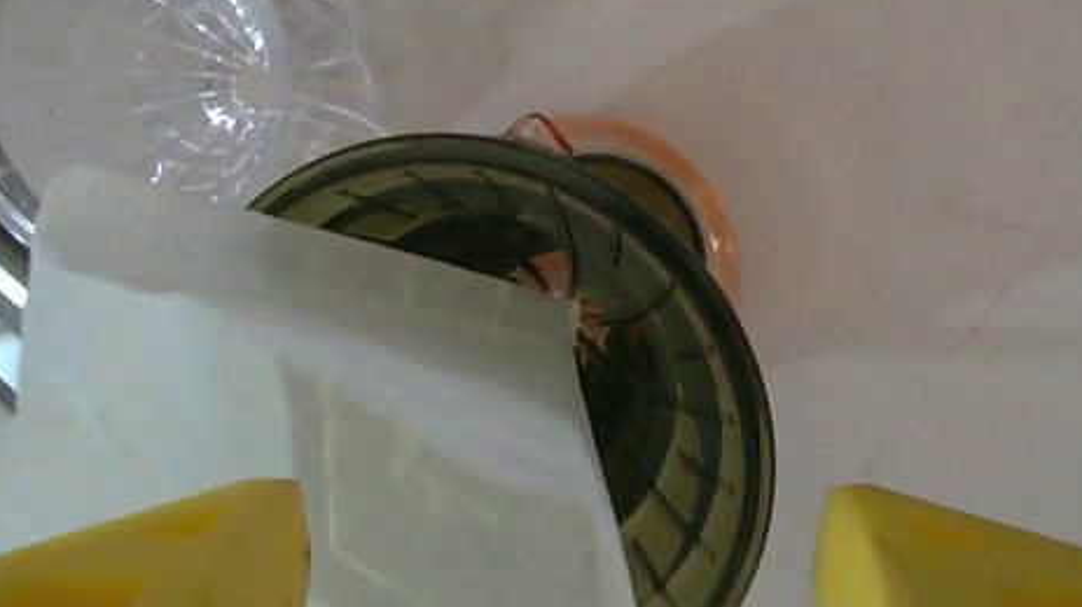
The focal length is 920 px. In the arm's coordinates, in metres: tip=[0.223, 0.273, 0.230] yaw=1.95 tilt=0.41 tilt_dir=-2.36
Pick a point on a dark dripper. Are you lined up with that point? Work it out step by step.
Dark dripper: pixel (690, 407)
Spot straight below the gripper: (630, 341)
Gap right in the image ≈ 0.012 m
Gap up in the image ≈ -0.009 m
Image right, in the arm's axes = (cos(yaw), sin(yaw)) = (cos(1.95), sin(1.95)) = (-0.370, 0.929)
Image up, in the arm's axes = (-sin(yaw), cos(yaw)) = (-0.929, -0.370)
Move = gap right × image right + gap up × image up = 0.012 × (-0.370, 0.929) + (-0.009) × (-0.929, -0.370) = (0.004, 0.014) m
New position = tip + move = (0.223, 0.273) + (0.004, 0.014) = (0.227, 0.287) m
Distance to move = √(0.004² + 0.014²) = 0.015 m
Lined up (within 0.02 m)? 0.015 < 0.02, so yes
